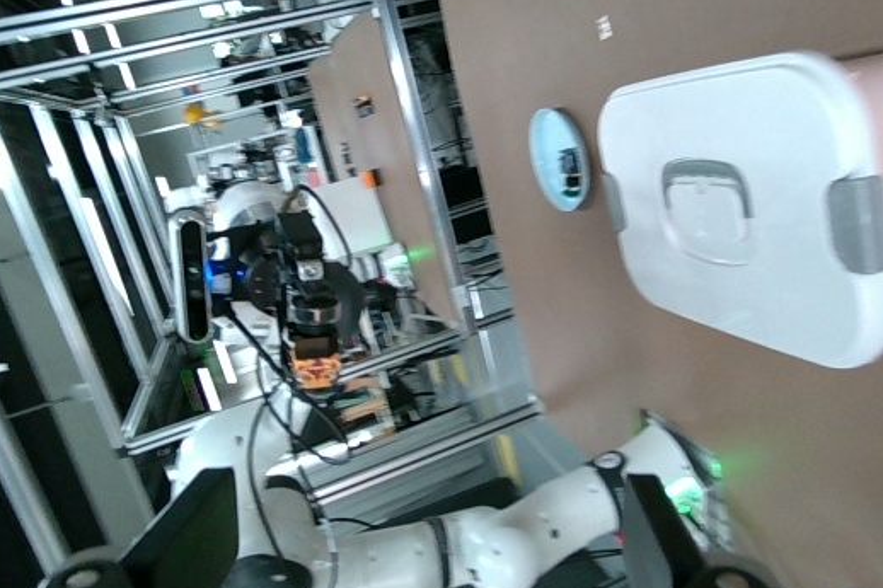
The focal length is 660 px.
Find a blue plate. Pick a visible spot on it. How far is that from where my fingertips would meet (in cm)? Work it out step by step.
Where the fingertips would meet: at (436, 488), depth: about 16.4 cm
Blue plate: at (556, 147), depth: about 115.1 cm
Forward = object depth - fingertip depth = 115.1 - 16.4 = 98.7 cm
Right of the fingertips: about 14.4 cm
Down from the fingertips: about -23.5 cm
Straight-line distance = sqrt(forward^2 + right^2 + down^2) = sqrt(98.7^2 + 14.4^2 + (-23.5)^2) = 102.5 cm
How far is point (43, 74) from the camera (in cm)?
189.3
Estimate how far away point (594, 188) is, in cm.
109.4
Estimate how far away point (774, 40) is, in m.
0.65
